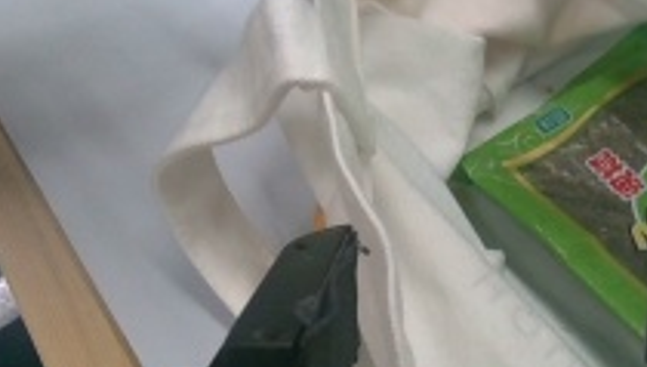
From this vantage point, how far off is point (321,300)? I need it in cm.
Roughly 8.3cm.

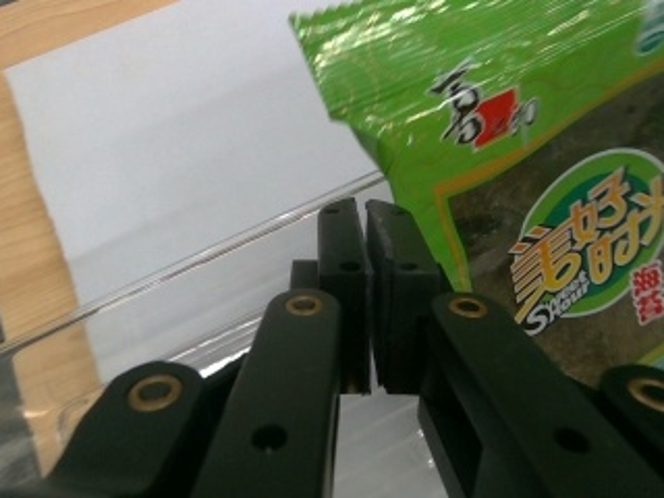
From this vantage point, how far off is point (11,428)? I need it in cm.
Roughly 17.2cm.

